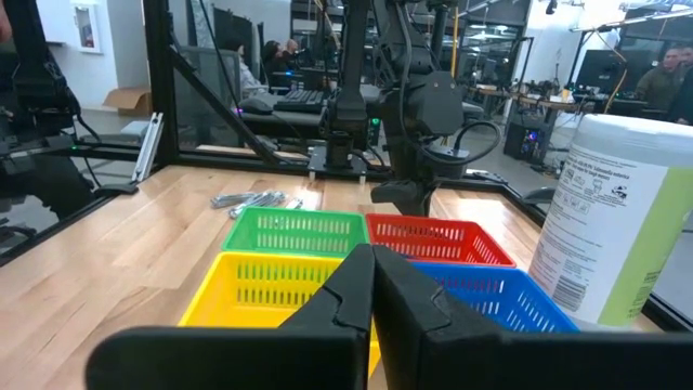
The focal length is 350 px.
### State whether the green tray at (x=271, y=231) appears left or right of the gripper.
left

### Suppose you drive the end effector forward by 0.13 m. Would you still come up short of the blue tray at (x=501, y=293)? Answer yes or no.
yes

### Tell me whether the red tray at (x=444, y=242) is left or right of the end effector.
right

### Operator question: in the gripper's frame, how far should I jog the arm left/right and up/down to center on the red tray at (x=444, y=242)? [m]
right by 0.123 m, down by 0.163 m

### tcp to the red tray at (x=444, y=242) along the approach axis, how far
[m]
0.320 m

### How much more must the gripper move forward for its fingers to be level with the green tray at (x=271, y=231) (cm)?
30.9 cm

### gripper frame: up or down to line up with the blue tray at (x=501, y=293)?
down

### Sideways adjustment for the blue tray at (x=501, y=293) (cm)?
right by 15.2 cm

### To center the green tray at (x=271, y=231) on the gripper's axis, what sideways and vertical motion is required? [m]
left by 0.104 m, down by 0.142 m

